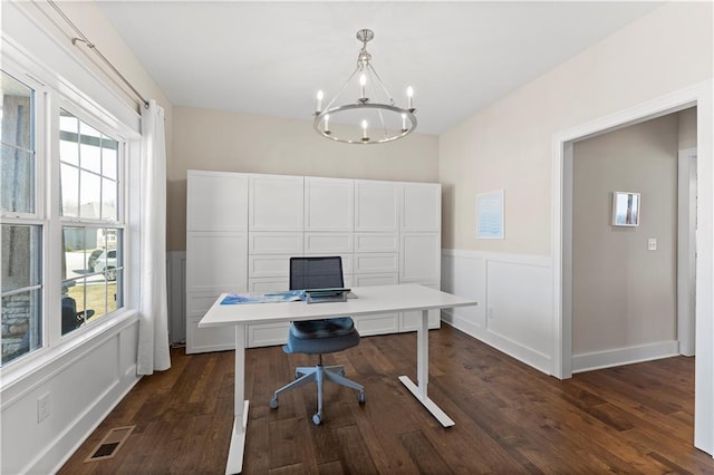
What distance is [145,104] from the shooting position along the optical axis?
8.93ft

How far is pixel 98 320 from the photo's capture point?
2.23m

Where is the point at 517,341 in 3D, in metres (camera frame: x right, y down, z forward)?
(1.62, 1.05, 3.15)

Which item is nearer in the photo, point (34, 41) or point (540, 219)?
point (34, 41)

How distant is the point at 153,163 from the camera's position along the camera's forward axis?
269 cm

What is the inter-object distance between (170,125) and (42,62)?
214 centimetres

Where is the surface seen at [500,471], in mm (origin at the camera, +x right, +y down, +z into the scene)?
(755, 1231, 1642)

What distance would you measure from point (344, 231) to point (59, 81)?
264cm

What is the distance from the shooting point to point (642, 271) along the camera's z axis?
3.07m

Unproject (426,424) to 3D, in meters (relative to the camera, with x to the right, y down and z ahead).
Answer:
(0.46, 1.22, 2.04)

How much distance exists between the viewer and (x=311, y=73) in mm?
2818

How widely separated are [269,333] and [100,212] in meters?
1.96

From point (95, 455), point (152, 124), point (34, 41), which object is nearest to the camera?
point (34, 41)

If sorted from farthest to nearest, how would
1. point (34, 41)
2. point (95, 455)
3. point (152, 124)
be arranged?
point (152, 124)
point (95, 455)
point (34, 41)

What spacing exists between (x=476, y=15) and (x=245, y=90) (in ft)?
7.39

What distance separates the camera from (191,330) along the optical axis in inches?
129

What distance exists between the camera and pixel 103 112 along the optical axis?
6.93 ft

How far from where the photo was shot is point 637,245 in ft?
10.0

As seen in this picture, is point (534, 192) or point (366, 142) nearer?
point (366, 142)

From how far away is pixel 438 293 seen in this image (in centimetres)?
241

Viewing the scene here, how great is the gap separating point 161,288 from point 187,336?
2.41ft

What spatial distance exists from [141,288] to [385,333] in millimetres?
2627

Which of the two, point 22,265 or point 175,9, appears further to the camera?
point 175,9
